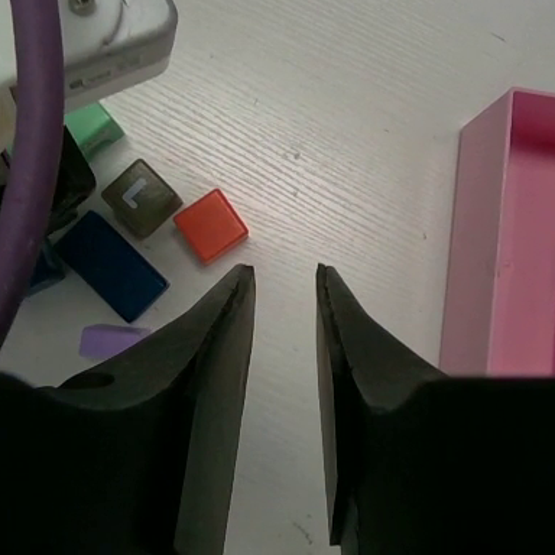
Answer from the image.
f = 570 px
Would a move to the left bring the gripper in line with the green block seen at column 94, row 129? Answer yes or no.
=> Yes.
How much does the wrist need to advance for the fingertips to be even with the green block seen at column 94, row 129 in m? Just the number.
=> 0.144
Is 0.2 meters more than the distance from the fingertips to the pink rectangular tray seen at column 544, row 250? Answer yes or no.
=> No.
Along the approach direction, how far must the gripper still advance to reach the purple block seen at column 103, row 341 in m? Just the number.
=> 0.050
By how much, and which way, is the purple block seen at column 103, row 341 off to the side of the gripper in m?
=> 0.099 to the left
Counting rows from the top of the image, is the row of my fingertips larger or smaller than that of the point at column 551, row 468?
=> Smaller.
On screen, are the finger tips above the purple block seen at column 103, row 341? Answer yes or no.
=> Yes.
